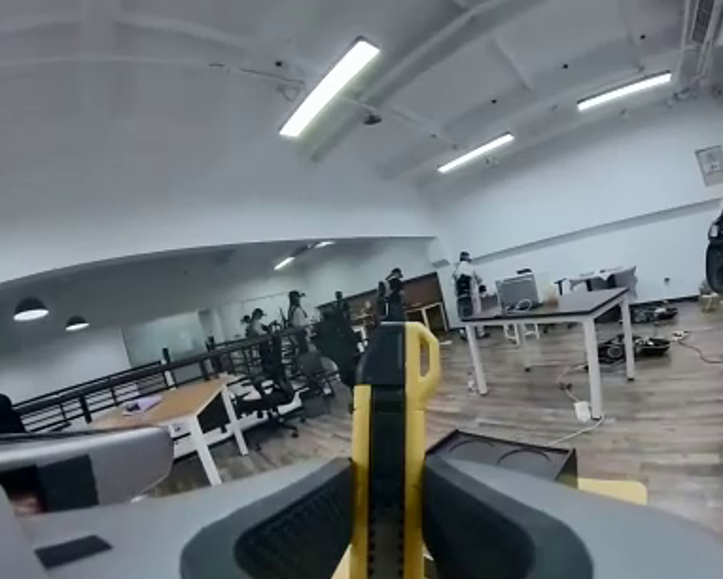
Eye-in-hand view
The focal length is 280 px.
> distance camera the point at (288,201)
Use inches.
Approximately 146.8 in.
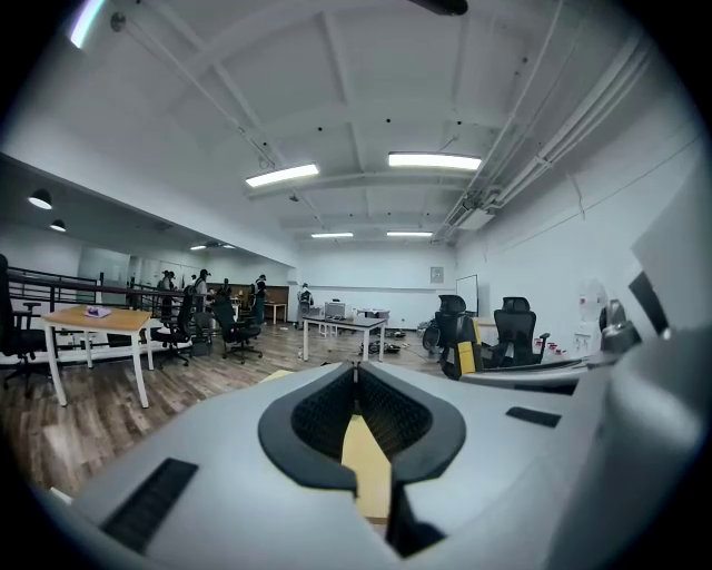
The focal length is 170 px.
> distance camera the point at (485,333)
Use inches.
Approximately 123.7 in.
